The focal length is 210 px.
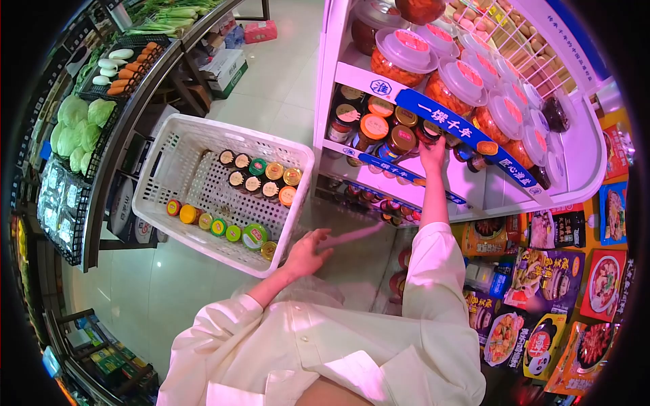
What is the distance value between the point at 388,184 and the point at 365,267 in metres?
0.652

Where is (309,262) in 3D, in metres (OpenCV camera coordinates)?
(-0.028, 0.097, 0.392)

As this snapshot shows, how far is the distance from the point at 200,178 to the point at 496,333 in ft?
4.106

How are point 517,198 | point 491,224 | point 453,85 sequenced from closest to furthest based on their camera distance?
point 453,85, point 517,198, point 491,224

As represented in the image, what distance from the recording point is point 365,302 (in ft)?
4.133

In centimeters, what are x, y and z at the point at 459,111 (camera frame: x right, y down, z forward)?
(21.2, -15.9, 24.8)

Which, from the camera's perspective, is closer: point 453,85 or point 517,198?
point 453,85

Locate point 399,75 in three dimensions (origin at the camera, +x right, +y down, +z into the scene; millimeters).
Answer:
(108, -197, 238)

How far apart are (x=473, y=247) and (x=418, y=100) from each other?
0.648 meters

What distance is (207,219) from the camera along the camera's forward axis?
2.304 feet

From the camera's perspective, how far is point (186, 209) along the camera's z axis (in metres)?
0.673

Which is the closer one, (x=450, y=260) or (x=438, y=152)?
(x=450, y=260)

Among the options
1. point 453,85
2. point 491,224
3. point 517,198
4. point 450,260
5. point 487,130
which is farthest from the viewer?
point 491,224

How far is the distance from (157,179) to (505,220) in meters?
1.303

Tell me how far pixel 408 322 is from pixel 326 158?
2.269 ft

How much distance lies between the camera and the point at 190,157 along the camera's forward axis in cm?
74.5

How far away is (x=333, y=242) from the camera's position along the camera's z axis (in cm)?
124.9

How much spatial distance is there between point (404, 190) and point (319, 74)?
0.648 metres

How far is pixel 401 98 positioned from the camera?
0.922ft

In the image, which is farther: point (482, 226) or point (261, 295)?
point (482, 226)

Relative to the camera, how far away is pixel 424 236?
0.372 metres

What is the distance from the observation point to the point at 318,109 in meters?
0.390

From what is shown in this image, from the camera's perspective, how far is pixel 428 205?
40.6 cm
